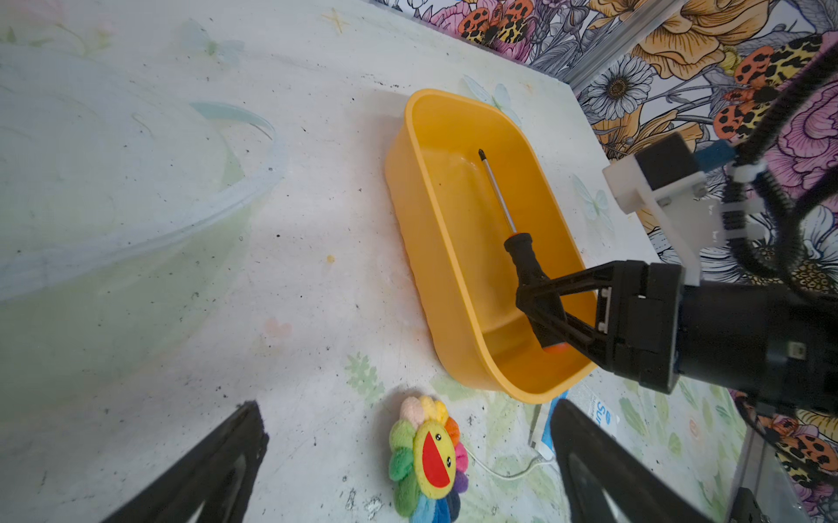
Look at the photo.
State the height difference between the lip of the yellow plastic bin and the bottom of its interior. 63 millimeters.
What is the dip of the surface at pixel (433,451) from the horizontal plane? 15 degrees.
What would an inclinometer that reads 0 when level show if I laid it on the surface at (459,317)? 83 degrees.
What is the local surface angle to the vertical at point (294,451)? 90 degrees.
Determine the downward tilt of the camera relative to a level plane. 51 degrees.
